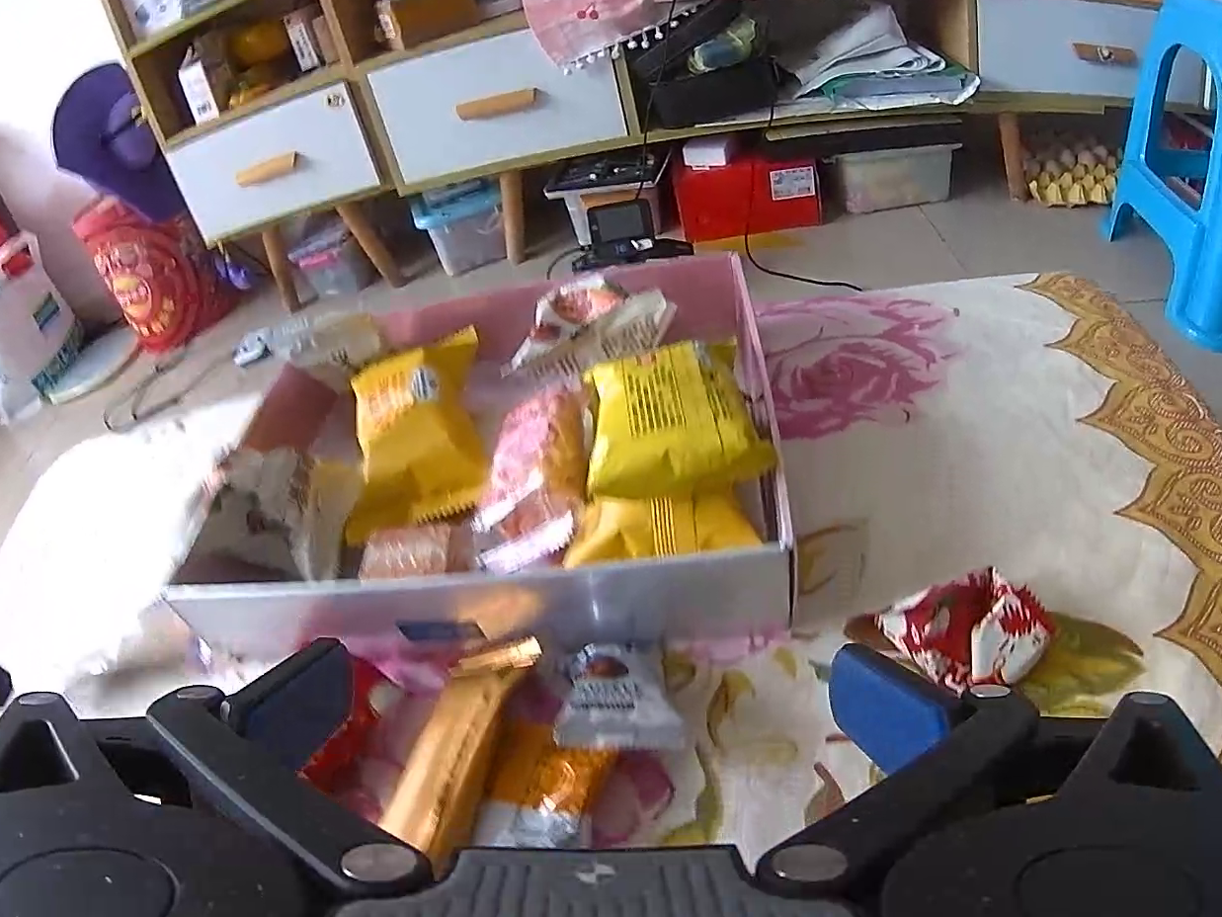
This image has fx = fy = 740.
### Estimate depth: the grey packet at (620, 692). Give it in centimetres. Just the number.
22.1

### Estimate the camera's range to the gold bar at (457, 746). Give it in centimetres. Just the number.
21.8

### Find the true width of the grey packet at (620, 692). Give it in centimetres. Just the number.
3.3

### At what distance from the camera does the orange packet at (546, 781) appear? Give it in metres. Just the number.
0.213

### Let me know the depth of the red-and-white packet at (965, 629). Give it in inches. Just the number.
8.2

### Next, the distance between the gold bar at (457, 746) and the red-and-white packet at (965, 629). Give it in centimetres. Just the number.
16.5

